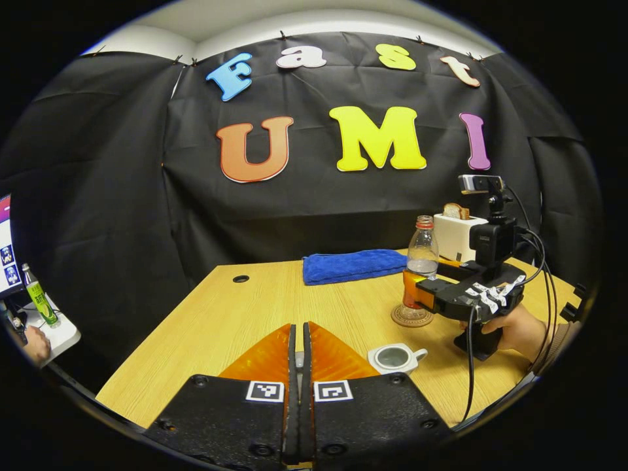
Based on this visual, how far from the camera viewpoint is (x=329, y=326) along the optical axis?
14.15 inches

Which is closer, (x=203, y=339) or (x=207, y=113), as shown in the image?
(x=203, y=339)

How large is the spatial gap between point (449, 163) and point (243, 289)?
34.59 inches

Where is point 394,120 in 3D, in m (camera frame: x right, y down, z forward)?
(0.310, -0.488, 0.632)

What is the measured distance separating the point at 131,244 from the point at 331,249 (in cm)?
73.8

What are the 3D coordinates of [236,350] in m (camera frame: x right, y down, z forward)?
(-0.129, 0.222, 0.288)

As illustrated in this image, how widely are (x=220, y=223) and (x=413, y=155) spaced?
778 millimetres

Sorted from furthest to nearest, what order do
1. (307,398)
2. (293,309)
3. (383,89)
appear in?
1. (383,89)
2. (293,309)
3. (307,398)

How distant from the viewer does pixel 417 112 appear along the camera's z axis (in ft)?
2.012

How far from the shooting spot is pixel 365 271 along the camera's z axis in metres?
0.560

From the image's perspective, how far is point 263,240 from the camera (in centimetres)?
74.0

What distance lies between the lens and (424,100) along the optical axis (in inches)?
23.41

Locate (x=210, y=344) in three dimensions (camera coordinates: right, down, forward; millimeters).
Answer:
(-183, 223, 295)

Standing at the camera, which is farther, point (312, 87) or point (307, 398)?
point (312, 87)

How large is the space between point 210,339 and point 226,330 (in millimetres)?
40

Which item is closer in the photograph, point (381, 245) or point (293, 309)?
point (293, 309)

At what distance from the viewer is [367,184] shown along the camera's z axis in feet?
2.271

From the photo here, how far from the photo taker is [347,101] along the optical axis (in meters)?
0.633

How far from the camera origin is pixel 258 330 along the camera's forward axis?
34.9 centimetres

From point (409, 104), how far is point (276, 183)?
0.653 m

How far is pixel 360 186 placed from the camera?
2.276 ft

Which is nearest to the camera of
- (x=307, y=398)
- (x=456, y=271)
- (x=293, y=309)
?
(x=307, y=398)

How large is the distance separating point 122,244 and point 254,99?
2.672 ft
